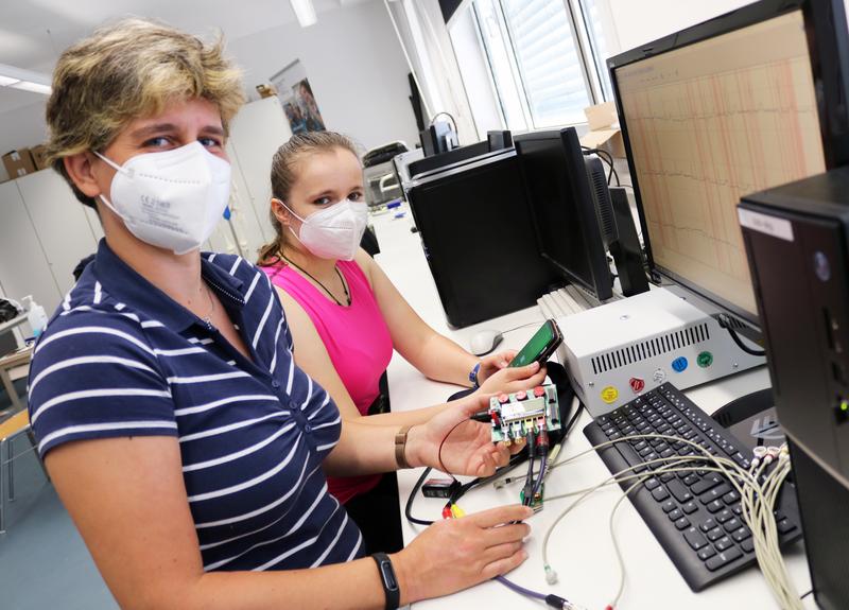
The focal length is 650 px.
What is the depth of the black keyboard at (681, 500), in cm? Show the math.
Edges: (638, 396), (754, 564)
True size ≈ 23.3 cm
Size in the image = √((754 - 638)² + (564 - 396)²) = 204 px
Distance from the camera = focal length × true size / size in the image = 650 × 23.3 / 204 = 74.2 cm
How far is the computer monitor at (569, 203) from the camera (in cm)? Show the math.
Edges: (554, 129), (596, 298)
True size ≈ 37.7 cm
Size in the image = √((596 - 554)² + (298 - 129)²) = 174 px
Distance from the camera = focal length × true size / size in the image = 650 × 37.7 / 174 = 140.8 cm
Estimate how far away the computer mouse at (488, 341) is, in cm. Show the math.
Edges: (469, 339), (503, 339)
True size ≈ 8.2 cm
Size in the image = 503 - 469 = 34 px
Distance from the camera = focal length × true size / size in the image = 650 × 8.2 / 34 = 156.8 cm
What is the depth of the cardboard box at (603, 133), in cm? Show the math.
Edges: (613, 102), (613, 157)
True size ≈ 17.0 cm
Size in the image = 157 - 102 = 55 px
Distance from the camera = focal length × true size / size in the image = 650 × 17.0 / 55 = 200.9 cm
